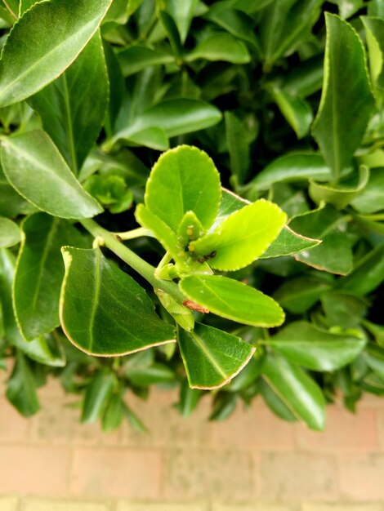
Relative to the camera, the green leaf @ x=342, y=96 sits at a depth of 32.4 centimeters.
Pixel x=51, y=194 is at a depth of 30.0 centimeters.
Between the green stem @ x=133, y=259 and pixel x=381, y=148, the one closer to the camera is the green stem @ x=133, y=259.
Comparing pixel x=360, y=83 and pixel x=315, y=341, the smaller distance from the camera belongs to pixel x=360, y=83.
The distance from the green stem @ x=133, y=259 to pixel x=381, y=148 is 14.6 centimeters.
